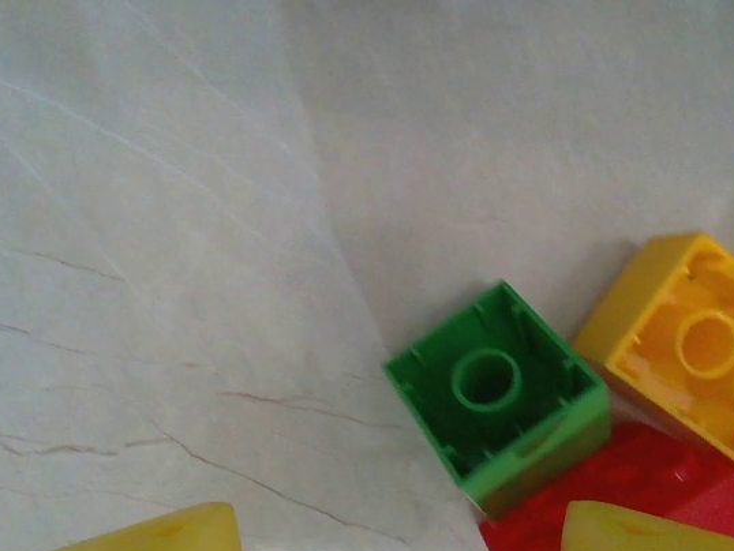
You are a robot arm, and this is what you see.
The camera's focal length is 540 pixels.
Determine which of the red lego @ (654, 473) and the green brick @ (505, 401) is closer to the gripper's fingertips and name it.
green brick

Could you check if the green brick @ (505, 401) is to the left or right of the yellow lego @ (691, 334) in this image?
left

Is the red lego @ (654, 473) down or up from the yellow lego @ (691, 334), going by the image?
down

